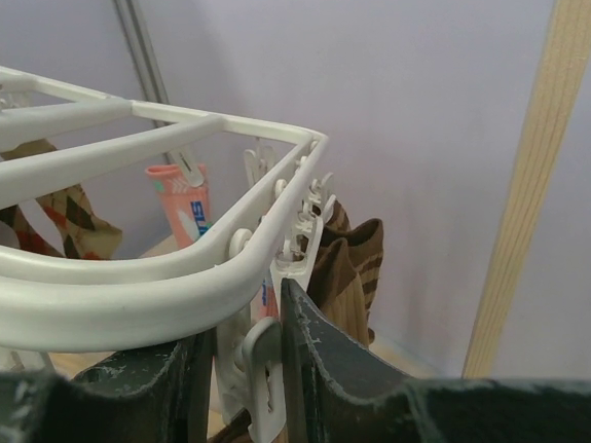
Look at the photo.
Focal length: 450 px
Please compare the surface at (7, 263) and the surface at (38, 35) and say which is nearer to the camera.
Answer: Comparing the surface at (7, 263) and the surface at (38, 35), the smaller distance from the camera belongs to the surface at (7, 263).
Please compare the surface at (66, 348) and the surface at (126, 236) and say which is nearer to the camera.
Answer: Comparing the surface at (66, 348) and the surface at (126, 236), the smaller distance from the camera belongs to the surface at (66, 348).
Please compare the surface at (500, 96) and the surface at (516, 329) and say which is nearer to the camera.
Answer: Comparing the surface at (500, 96) and the surface at (516, 329), the smaller distance from the camera belongs to the surface at (500, 96).
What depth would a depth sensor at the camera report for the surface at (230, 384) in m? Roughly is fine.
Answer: From the look of it, the surface at (230, 384) is 0.14 m from the camera.
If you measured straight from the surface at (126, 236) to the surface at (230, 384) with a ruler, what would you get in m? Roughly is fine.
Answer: The 3D distance between the surface at (126, 236) and the surface at (230, 384) comes to 0.77 m.
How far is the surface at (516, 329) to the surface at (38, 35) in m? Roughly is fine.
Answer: The distance separating the surface at (516, 329) and the surface at (38, 35) is roughly 0.73 m.
